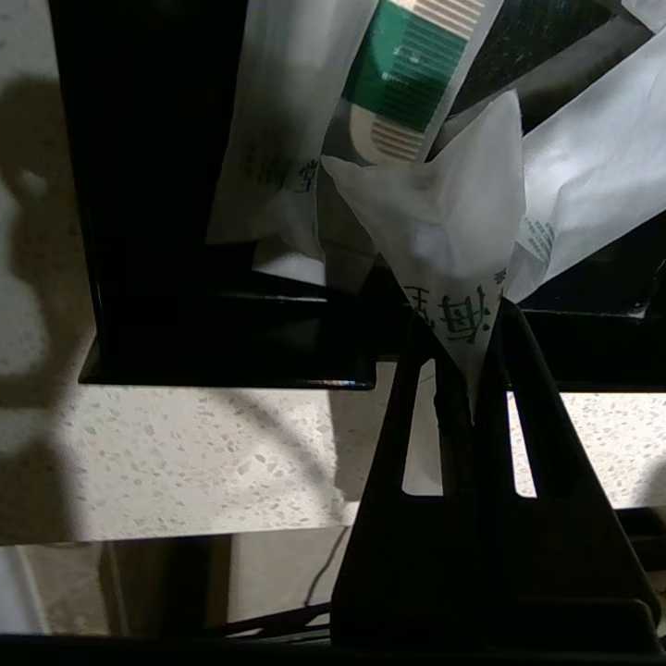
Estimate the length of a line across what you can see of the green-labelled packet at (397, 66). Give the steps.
Physical size ≈ 3.2 cm
Endpoints: (358, 48), (456, 94)
Size in pixels = sqrt((456 - 358)^2 + (94 - 48)^2) = 108 px
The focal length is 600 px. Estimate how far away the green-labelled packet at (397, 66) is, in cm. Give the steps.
Distance from the camera = focal length * physical size / size in pixels = 600 * 3.2 / 108 = 17.8 cm
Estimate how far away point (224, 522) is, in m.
0.28
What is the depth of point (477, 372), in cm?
11.3
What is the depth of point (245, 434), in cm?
25.2
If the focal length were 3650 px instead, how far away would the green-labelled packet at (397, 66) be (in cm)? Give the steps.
Distance from the camera = focal length * physical size / size in pixels = 3650 * 3.2 / 108 = 108.1 cm
